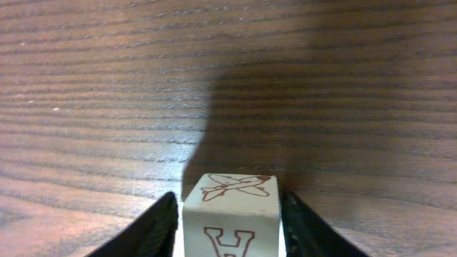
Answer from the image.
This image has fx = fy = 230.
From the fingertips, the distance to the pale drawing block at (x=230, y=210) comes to 1.1 in.
